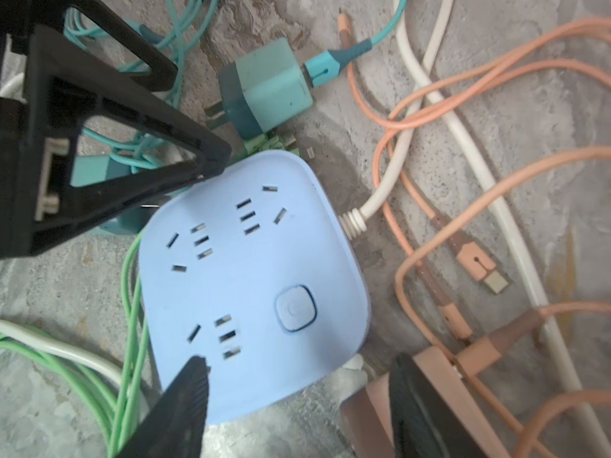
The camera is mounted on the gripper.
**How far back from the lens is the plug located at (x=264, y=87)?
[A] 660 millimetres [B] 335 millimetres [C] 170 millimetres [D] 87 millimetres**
[C]

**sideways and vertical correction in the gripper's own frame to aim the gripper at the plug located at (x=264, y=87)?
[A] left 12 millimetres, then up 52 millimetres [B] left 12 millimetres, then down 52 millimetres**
[A]

